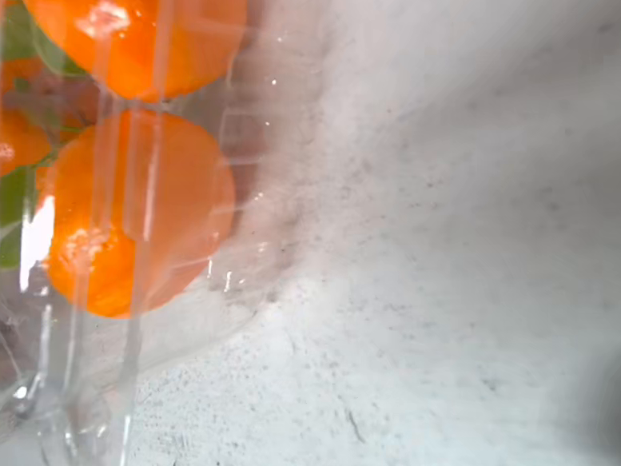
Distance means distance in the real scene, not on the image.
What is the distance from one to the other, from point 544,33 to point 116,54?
0.312 ft

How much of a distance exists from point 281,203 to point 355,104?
0.041 meters

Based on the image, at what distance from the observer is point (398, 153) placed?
0.435 ft

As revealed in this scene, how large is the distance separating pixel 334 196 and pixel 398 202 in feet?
0.072

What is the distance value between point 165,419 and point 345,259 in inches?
5.49

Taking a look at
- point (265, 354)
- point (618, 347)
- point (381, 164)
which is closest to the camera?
point (618, 347)

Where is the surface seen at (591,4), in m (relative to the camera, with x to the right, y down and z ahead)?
(0.051, -0.039, 0.098)

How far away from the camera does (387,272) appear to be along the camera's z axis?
140 millimetres

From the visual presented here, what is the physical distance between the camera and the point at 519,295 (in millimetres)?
116

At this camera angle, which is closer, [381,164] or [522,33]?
[522,33]

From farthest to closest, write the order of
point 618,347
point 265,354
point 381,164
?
point 265,354 > point 381,164 > point 618,347

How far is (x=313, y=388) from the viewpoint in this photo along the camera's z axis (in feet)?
0.545

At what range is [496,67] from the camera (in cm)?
11.2

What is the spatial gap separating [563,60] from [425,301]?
58 millimetres

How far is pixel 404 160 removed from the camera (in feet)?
0.433

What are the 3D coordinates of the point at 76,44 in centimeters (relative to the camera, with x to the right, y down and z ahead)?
(-5.7, -4.3, 12.8)

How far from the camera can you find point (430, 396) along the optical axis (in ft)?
0.443

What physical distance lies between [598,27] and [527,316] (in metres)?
0.054

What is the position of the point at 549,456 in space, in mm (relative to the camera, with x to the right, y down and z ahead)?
(49, 43, 115)

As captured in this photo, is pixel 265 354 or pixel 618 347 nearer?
pixel 618 347

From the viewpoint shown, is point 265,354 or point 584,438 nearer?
point 584,438

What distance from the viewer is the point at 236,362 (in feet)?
0.645

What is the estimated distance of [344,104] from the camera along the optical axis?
14.4 centimetres
